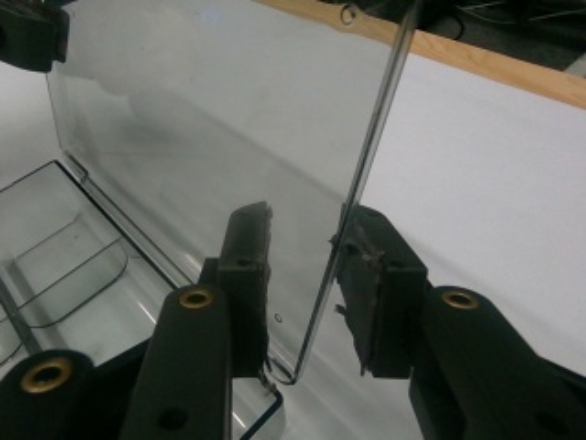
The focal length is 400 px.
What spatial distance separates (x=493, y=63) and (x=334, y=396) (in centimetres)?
33.4

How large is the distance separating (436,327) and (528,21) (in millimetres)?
2013

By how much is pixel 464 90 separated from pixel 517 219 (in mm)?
127

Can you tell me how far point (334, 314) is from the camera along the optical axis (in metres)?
0.196

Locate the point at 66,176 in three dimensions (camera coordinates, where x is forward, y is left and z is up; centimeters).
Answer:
(21.0, 12.5, 2.4)

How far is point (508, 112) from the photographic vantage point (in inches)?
11.47

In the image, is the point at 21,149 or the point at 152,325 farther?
the point at 21,149

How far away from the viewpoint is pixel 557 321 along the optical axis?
0.625 feet

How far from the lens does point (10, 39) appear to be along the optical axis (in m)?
0.161

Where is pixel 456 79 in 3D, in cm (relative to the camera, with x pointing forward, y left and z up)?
(32.1, -12.8, 11.0)

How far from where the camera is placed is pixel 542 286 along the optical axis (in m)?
0.202

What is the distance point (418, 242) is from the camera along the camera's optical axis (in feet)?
0.728

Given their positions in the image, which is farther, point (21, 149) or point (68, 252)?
point (21, 149)

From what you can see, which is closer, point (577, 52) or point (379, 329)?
point (379, 329)

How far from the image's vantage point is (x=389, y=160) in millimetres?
265

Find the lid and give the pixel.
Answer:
[226,110]

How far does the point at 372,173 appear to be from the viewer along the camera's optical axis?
25.9 cm
